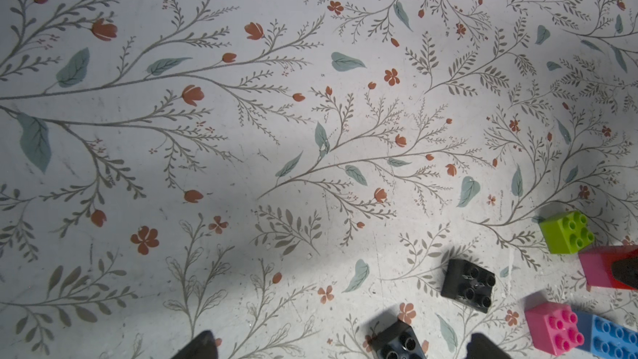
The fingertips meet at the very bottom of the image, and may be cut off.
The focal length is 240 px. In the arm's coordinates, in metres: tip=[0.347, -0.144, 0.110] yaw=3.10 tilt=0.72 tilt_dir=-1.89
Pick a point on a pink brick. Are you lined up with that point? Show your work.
Pink brick: pixel (550, 318)
Spot straight below the gripper: (319, 307)
Gap right in the picture: about 0.199 m
Gap up in the picture: about -0.014 m
Picture right, in the arm's axes = (cos(yaw), sin(yaw)) = (cos(3.10), sin(3.10)) = (-0.999, 0.042)
Picture up, in the arm's axes = (-sin(yaw), cos(yaw)) = (-0.042, -0.999)
Move = gap right * picture right + gap up * picture up = 0.199 * (-0.999, 0.042) + (-0.014) * (-0.042, -0.999) = (-0.198, 0.022) m
Target = tip + move = (0.347, -0.144) + (-0.198, 0.022) = (0.149, -0.122) m
Length of the move = sqrt((-0.198)^2 + 0.022^2) = 0.199 m
Lined up (within 0.02 m)? 0.199 >= 0.02, so no
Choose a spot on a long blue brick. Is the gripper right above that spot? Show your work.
Long blue brick: pixel (613, 342)
Spot straight below the gripper: (319, 307)
Gap right in the picture: about 0.270 m
Gap up in the picture: about -0.037 m
Picture right, in the arm's axes = (cos(yaw), sin(yaw)) = (cos(3.10), sin(3.10)) = (-0.999, 0.042)
Picture up, in the arm's axes = (-sin(yaw), cos(yaw)) = (-0.042, -0.999)
Move = gap right * picture right + gap up * picture up = 0.270 * (-0.999, 0.042) + (-0.037) * (-0.042, -0.999) = (-0.268, 0.048) m
Target = tip + move = (0.347, -0.144) + (-0.268, 0.048) = (0.079, -0.096) m
Length of the move = sqrt((-0.268)^2 + 0.048^2) = 0.272 m
Lined up (within 0.02 m)? 0.272 >= 0.02, so no
